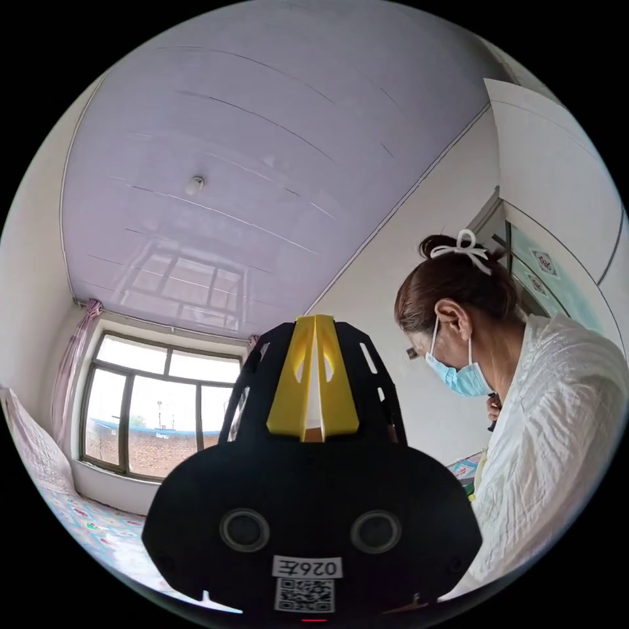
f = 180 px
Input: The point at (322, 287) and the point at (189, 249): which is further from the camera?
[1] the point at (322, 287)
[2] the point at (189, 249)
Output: 1
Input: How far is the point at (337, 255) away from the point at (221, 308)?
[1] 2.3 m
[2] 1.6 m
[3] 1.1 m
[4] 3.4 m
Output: 2
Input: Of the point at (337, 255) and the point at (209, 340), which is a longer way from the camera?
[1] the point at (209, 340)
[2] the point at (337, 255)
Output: 1
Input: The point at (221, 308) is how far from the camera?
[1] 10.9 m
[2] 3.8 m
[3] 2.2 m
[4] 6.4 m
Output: 3
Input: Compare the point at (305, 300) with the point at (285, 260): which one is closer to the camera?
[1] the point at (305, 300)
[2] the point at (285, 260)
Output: 2
